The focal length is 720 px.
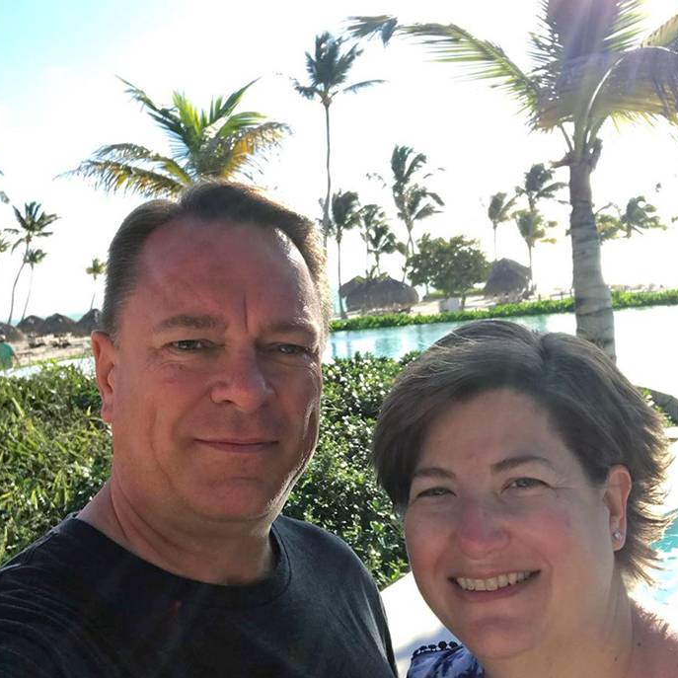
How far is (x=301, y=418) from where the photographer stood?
1.70 metres

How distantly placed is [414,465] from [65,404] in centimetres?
670

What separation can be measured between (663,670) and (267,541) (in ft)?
3.42

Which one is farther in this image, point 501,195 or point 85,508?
point 501,195

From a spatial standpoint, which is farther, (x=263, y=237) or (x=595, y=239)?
(x=595, y=239)

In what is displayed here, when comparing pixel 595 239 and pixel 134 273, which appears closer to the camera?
pixel 134 273

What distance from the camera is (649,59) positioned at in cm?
763

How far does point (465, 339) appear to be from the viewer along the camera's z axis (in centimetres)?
201

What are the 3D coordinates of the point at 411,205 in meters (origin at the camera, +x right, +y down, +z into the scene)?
(5.27, -9.74, 52.56)

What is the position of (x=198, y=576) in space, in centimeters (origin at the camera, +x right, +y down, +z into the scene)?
(-31, 52, 157)

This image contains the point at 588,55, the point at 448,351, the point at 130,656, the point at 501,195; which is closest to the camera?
the point at 130,656

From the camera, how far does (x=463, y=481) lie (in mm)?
1789

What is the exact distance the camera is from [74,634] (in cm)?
126

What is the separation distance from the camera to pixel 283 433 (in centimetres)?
164

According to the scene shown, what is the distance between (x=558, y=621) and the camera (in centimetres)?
167

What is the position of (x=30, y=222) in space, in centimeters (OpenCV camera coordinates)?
(-2389, -900, 5549)

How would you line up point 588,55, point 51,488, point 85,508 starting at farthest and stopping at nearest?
point 588,55 > point 51,488 > point 85,508

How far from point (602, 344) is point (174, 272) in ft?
28.3

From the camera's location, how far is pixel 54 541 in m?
1.44

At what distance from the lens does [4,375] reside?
8.48m

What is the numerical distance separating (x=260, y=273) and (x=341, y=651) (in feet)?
2.93

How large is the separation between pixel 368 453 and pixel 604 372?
2.45ft

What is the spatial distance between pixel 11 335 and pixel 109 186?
39444mm
